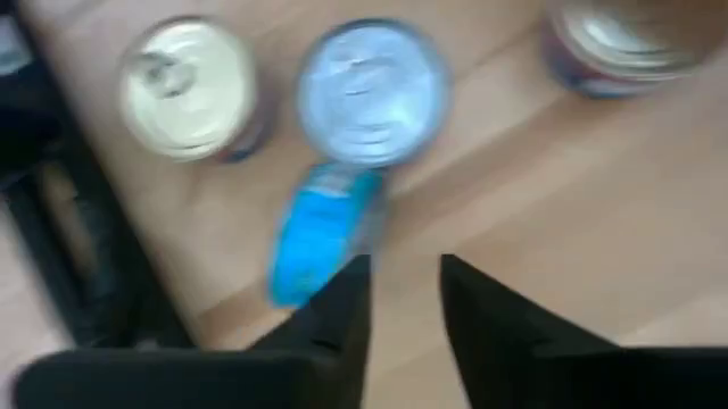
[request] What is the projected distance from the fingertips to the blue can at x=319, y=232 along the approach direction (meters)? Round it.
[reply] 0.06m.
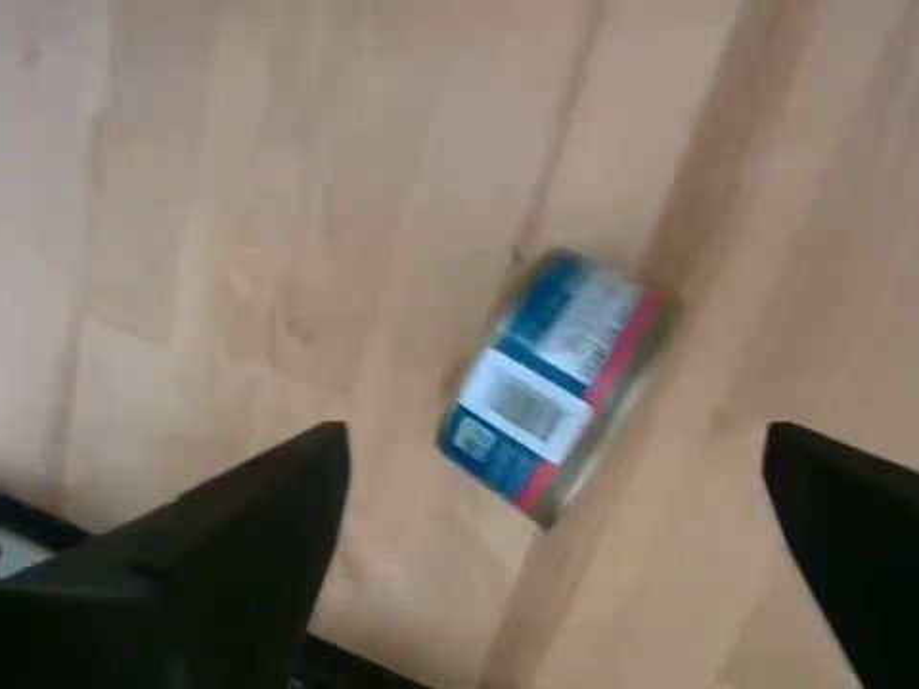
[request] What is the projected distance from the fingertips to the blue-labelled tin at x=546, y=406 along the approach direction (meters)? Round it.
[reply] 0.07m.
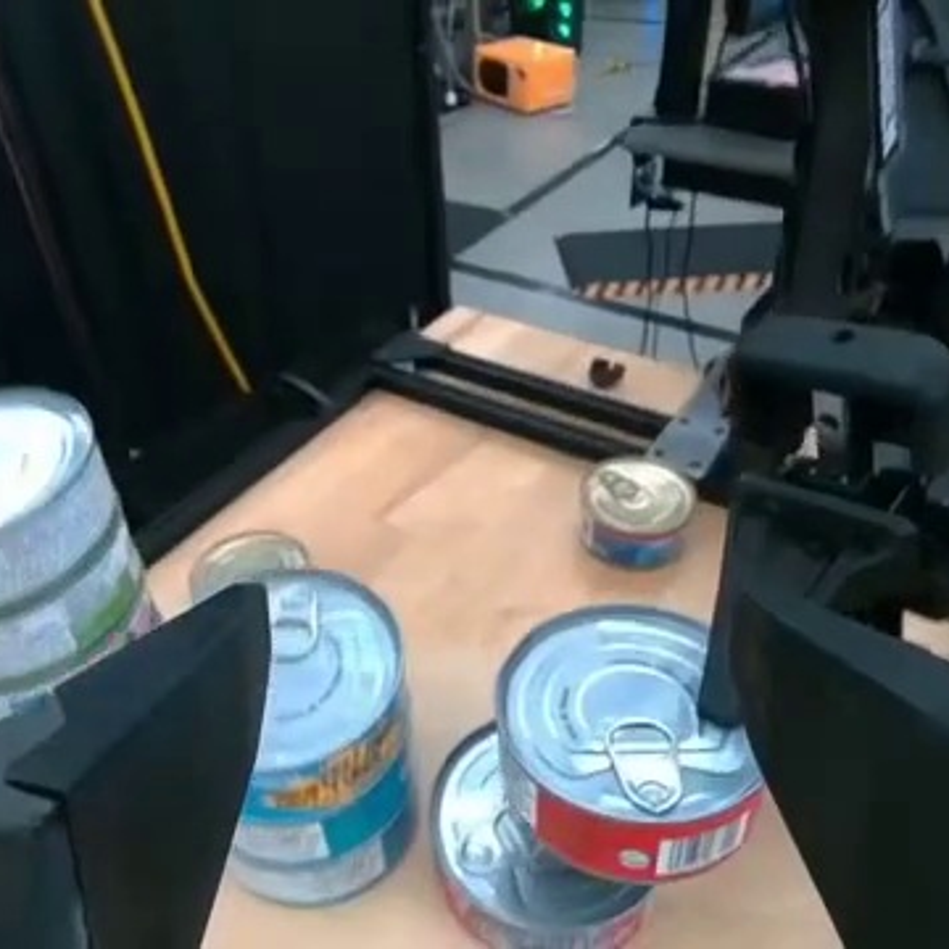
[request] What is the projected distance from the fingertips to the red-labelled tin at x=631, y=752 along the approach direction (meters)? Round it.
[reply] 0.12m.
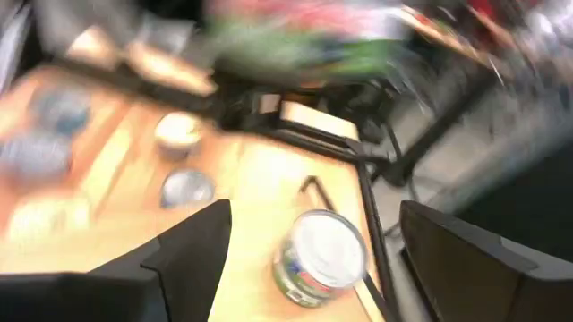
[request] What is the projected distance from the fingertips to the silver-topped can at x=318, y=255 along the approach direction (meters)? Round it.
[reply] 0.13m.
